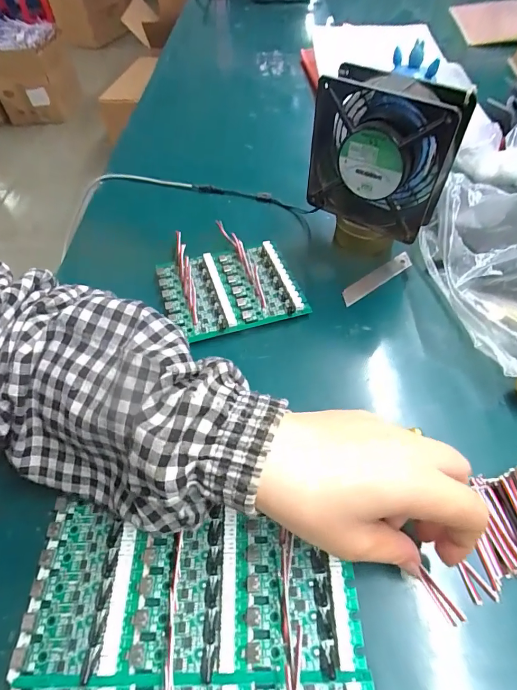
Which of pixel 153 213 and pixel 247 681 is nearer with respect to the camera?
pixel 247 681

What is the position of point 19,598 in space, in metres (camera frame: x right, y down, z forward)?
(-0.141, 0.150, 0.236)

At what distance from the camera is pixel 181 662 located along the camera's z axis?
0.215 m

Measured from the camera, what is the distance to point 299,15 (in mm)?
966

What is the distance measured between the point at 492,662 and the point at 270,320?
0.877 feet

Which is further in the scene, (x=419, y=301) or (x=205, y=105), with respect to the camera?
(x=205, y=105)

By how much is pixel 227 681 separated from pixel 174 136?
1.038 metres

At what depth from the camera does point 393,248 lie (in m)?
0.412

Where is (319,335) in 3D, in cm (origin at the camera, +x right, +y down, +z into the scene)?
(5.4, -0.8, 35.4)

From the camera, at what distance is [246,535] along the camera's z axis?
9.98 inches

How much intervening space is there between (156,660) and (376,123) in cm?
40.8

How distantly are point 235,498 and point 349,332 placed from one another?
20.7 centimetres

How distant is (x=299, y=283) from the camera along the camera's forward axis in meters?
0.383

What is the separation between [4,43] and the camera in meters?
2.078

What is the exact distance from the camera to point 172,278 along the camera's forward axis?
15.21 inches

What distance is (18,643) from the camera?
22.1 centimetres

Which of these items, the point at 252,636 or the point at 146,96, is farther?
the point at 146,96

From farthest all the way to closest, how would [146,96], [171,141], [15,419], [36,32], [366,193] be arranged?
[36,32], [171,141], [146,96], [366,193], [15,419]

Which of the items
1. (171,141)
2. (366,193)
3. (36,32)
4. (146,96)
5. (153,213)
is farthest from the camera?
(36,32)

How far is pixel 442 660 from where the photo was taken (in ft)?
0.713

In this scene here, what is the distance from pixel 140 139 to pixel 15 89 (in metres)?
1.624

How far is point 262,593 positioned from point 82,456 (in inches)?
5.36

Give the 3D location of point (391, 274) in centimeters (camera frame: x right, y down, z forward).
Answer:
(13.2, -7.0, 39.6)
